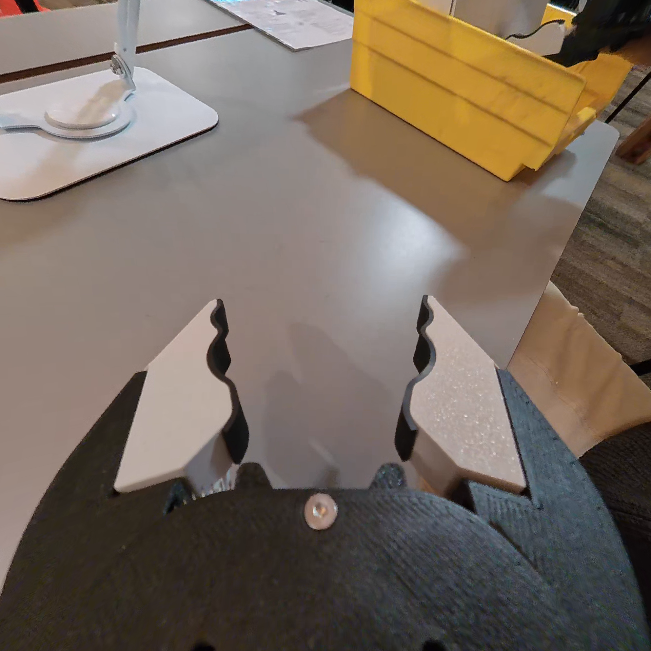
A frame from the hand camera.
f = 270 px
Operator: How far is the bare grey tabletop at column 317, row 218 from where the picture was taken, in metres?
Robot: Maybe 0.261 metres.
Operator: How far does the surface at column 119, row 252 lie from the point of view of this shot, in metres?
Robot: Roughly 0.214 metres.
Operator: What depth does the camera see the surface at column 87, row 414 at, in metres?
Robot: 0.158 metres from the camera.
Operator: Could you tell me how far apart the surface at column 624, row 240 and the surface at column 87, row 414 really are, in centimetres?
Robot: Looks like 232.0 centimetres.
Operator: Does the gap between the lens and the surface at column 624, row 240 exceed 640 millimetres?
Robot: Yep
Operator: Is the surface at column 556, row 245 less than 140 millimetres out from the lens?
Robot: Nope
